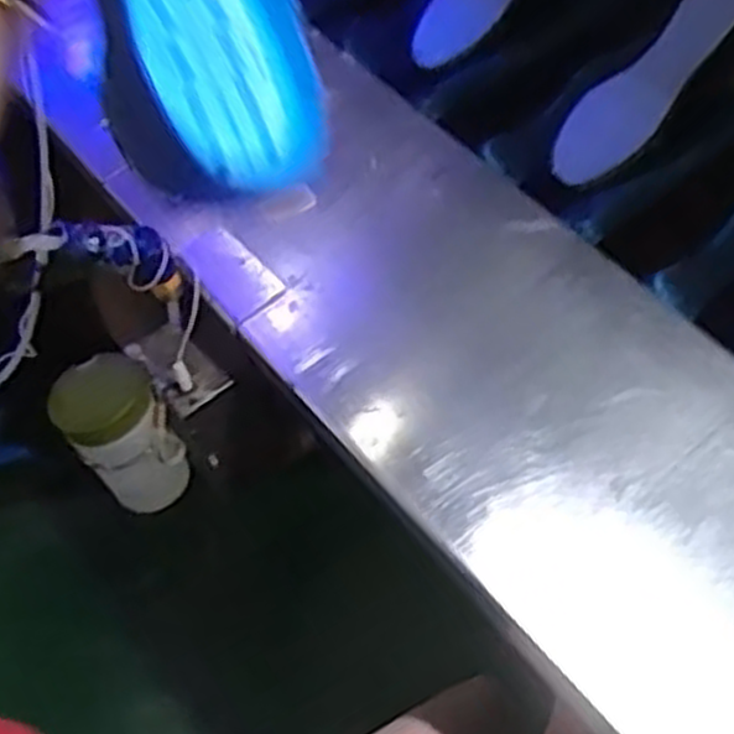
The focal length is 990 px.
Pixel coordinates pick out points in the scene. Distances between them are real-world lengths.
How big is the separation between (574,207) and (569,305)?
0.466 feet

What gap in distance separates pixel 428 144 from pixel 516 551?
35.1cm

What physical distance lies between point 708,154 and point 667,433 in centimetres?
29.6

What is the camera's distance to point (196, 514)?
1303 millimetres

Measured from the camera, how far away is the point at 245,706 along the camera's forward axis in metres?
1.327

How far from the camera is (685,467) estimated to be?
62.6 centimetres

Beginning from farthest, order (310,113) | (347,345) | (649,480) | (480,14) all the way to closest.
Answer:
(480,14) → (347,345) → (649,480) → (310,113)

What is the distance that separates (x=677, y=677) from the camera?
56.5cm

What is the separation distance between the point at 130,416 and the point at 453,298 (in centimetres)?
26.0

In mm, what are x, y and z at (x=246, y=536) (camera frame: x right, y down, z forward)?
(-161, 228, 1319)

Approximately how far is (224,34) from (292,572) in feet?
3.417

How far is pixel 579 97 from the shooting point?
0.847 metres

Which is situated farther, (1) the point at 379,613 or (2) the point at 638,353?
(1) the point at 379,613

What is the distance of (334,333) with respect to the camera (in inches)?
28.21

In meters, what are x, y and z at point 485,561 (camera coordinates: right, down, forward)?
(0.073, 0.120, 0.609)

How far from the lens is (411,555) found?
4.358 feet

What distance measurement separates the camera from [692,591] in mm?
586

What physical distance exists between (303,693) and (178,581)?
23.2 cm

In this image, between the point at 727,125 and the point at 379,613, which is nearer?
the point at 727,125

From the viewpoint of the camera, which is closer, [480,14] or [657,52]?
[657,52]

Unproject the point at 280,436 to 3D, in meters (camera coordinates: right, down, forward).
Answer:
(-0.113, 0.091, 1.288)

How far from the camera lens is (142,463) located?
775 millimetres

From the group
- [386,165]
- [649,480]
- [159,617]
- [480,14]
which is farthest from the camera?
[159,617]
